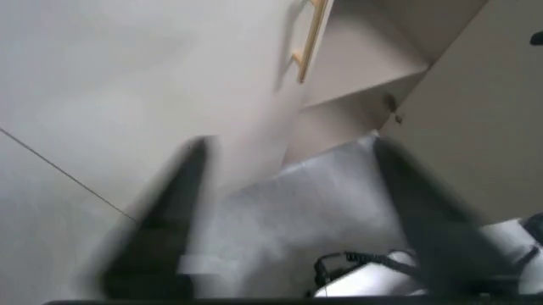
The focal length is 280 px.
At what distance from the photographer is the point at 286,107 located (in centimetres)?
53.1

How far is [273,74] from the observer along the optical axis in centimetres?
41.9

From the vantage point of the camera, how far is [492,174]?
2.136ft

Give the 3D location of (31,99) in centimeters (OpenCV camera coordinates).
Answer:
(-23.7, -5.7, 27.0)

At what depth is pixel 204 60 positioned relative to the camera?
328 millimetres

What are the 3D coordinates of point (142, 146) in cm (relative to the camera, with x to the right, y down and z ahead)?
(-19.6, -1.7, 42.1)

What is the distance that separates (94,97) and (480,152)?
31.09 inches

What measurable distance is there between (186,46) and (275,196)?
700 millimetres

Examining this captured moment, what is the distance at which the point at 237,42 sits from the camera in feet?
1.075

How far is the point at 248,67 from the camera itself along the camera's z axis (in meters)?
0.375

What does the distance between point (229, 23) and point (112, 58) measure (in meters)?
0.125

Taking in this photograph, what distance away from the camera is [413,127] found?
2.645 feet

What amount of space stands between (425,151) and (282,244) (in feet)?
1.723

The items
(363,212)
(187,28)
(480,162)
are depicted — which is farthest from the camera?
(363,212)

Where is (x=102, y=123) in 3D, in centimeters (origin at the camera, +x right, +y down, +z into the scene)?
(-21.0, -4.2, 34.1)

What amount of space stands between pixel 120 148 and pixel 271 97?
9.81 inches

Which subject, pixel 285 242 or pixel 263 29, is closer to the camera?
pixel 263 29

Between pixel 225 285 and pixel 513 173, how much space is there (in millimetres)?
811

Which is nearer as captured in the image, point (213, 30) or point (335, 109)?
point (213, 30)

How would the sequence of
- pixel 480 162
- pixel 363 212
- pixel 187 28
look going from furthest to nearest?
pixel 363 212 → pixel 480 162 → pixel 187 28

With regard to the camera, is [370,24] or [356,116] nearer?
[370,24]

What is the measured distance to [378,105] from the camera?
903 millimetres

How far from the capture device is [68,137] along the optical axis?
0.336 m
